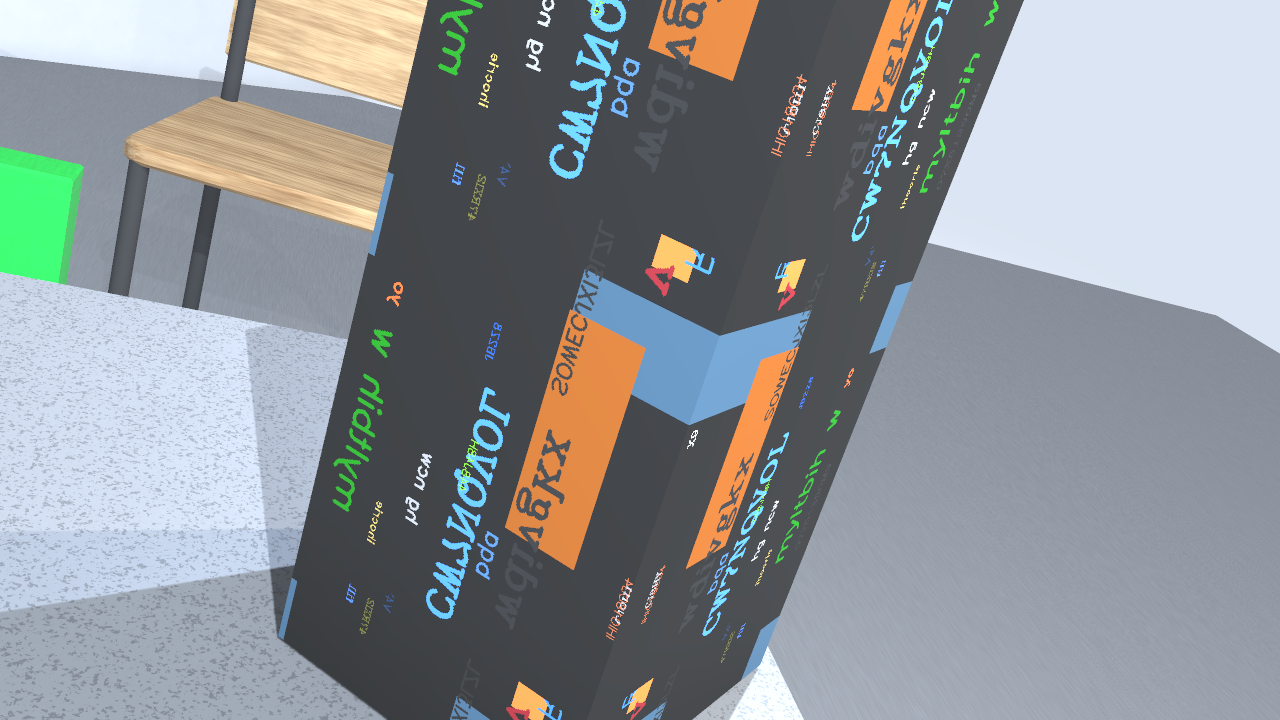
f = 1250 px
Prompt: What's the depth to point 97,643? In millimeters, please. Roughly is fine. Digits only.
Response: 249

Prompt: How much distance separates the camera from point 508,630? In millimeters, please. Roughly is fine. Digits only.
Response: 233

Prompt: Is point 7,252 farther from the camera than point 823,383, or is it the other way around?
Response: point 7,252

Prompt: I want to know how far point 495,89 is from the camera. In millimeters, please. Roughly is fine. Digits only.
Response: 216

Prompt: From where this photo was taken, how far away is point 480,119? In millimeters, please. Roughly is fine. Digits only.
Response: 219

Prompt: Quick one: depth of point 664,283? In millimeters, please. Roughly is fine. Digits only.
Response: 205

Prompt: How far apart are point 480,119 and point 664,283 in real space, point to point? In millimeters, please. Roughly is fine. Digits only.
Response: 46

